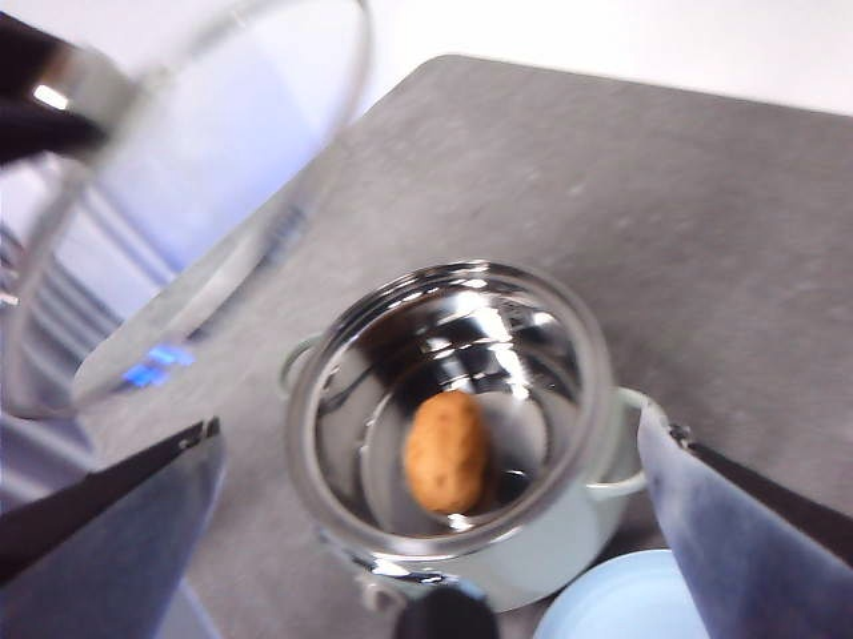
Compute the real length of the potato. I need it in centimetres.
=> I'd say 8.5 cm.
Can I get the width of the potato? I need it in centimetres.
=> It measures about 6.1 cm.
